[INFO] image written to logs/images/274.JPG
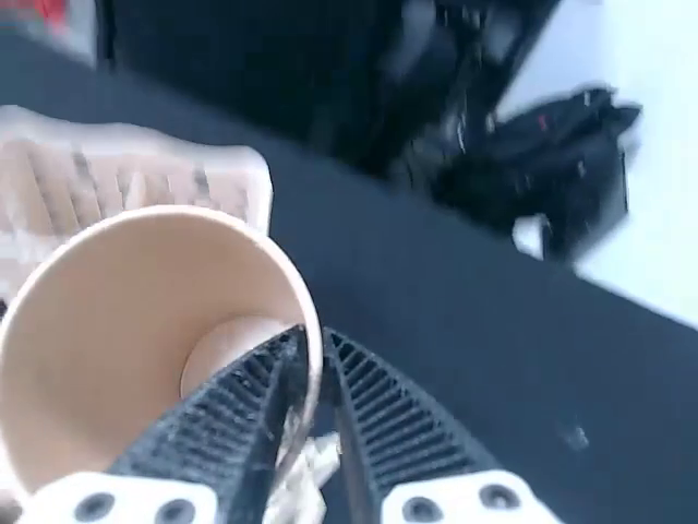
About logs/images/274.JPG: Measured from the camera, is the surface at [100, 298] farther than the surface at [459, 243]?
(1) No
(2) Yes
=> (1)
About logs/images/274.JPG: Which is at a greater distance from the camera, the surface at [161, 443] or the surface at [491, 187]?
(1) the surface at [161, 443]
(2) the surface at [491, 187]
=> (2)
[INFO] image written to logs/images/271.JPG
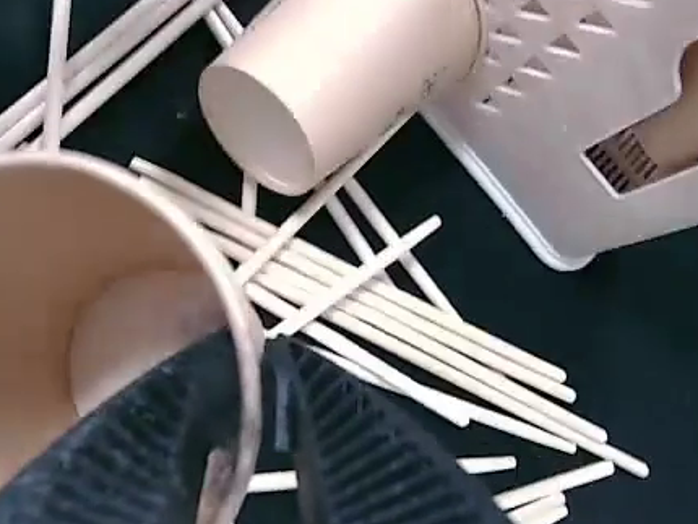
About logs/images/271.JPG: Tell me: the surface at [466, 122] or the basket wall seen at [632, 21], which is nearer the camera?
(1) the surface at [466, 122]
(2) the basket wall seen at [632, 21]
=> (2)
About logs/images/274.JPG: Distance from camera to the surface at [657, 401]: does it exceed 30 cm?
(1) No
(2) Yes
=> (2)
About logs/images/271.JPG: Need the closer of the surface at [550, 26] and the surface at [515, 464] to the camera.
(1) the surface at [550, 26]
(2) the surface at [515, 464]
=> (1)
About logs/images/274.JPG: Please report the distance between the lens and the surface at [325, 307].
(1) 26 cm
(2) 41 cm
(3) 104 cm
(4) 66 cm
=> (2)
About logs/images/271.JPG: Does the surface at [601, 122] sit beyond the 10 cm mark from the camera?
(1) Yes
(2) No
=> (1)
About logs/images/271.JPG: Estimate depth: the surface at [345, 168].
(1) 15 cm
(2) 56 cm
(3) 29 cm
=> (3)
